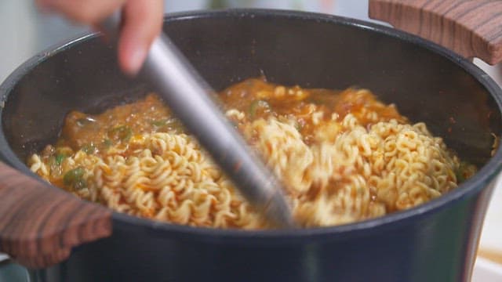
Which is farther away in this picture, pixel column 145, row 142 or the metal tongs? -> Pixel column 145, row 142.
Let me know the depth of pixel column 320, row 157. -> 61.9 centimetres.
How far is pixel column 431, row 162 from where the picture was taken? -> 61.9 centimetres.
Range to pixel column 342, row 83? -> 69.0 centimetres.
